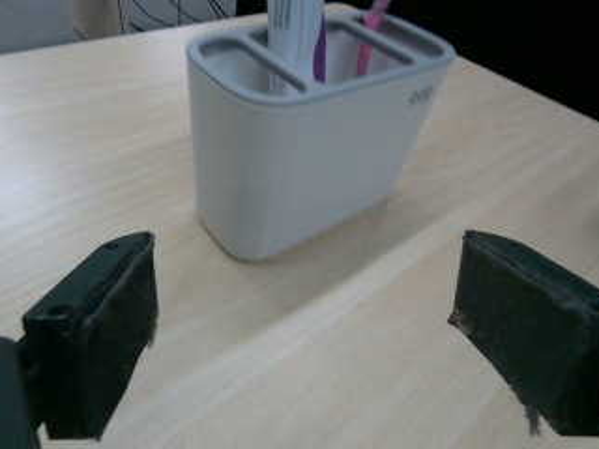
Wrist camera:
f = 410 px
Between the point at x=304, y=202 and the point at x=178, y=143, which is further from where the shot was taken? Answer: The point at x=178, y=143.
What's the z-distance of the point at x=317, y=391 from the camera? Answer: 7.9 inches.
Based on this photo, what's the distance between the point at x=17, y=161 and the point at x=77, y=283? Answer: 10.6 inches.
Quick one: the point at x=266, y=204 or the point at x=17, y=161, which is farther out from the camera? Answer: The point at x=17, y=161.
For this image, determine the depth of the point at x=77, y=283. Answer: 2.8 inches.
